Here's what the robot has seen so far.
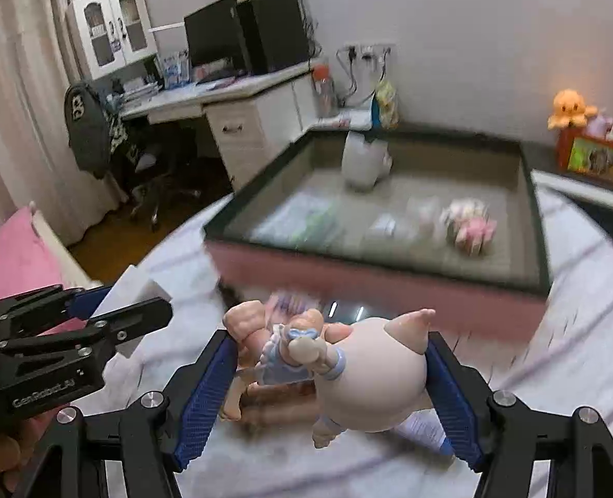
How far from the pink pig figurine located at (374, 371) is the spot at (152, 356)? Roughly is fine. 223mm
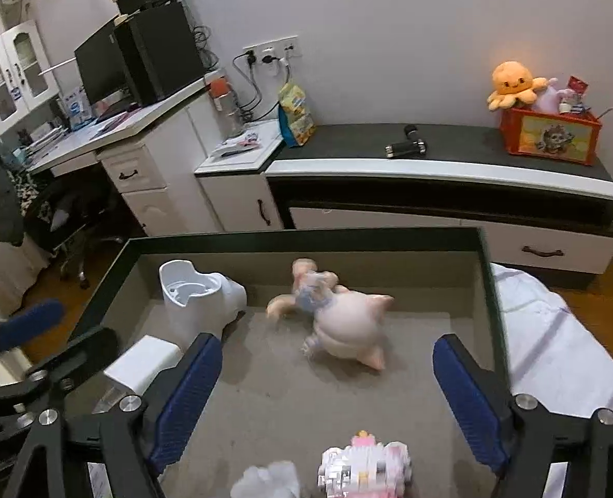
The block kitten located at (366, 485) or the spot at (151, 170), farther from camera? The spot at (151, 170)
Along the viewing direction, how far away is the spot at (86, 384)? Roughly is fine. 188mm
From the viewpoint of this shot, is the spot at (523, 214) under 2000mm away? Yes
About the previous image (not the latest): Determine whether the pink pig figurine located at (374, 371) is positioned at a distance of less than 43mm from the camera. No
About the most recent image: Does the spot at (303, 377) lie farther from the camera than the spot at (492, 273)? Yes
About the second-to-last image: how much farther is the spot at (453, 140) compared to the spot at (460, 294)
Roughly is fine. 151mm
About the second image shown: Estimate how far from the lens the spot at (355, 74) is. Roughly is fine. 1041mm
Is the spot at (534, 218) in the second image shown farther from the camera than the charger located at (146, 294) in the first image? Yes
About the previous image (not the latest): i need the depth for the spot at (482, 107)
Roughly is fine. 1092mm
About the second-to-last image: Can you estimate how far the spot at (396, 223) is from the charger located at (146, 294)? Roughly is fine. 182mm
